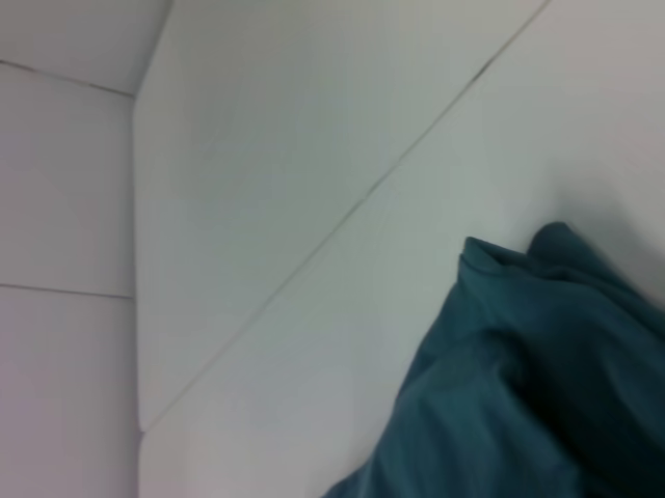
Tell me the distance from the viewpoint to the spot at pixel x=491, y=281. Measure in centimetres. 29.8 centimetres
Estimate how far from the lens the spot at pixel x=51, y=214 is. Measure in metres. 0.977 metres
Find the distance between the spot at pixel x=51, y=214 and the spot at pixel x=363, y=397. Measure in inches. 29.4 inches
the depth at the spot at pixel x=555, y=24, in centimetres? 30.8 centimetres
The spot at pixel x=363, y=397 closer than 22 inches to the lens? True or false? true
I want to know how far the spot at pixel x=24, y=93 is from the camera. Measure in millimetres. 1030 millimetres
